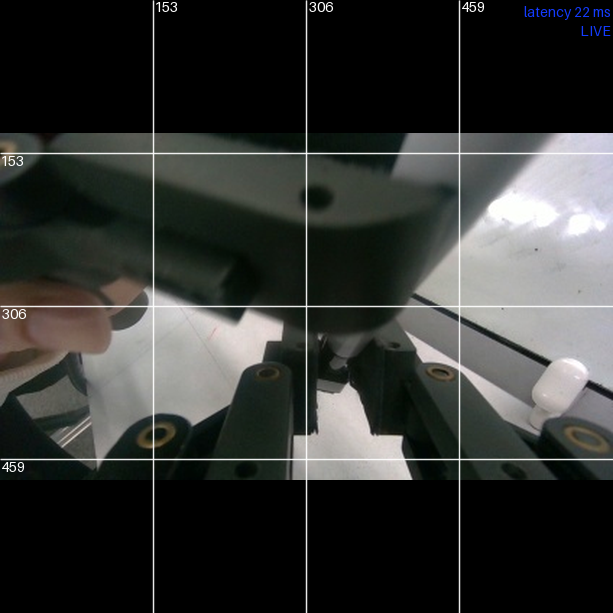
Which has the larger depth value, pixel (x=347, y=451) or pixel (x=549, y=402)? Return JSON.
{"value": "pixel (x=347, y=451)"}
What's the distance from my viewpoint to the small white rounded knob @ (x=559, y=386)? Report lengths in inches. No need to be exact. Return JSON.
{"value_in": 5}
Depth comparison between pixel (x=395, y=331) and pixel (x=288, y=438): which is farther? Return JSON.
{"value": "pixel (x=395, y=331)"}
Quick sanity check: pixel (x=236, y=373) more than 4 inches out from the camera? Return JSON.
{"value": true}
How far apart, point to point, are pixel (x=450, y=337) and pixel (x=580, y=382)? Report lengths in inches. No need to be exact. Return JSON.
{"value_in": 3}
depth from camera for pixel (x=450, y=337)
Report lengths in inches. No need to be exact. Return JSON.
{"value_in": 7}
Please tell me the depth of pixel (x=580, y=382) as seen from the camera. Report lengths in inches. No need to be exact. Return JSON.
{"value_in": 5}
